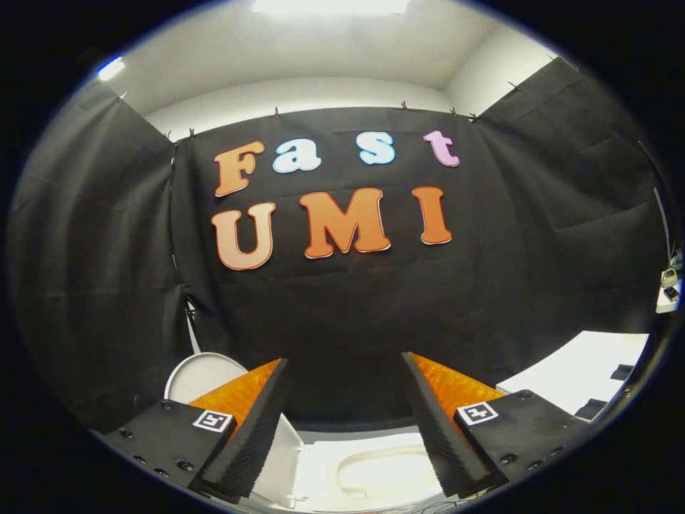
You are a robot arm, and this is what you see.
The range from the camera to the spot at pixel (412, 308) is 1070 mm.
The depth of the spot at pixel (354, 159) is 1143 mm.
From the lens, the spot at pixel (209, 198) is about 1108 mm away.
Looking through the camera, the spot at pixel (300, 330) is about 1086 mm away.
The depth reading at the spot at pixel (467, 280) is 1087 mm.
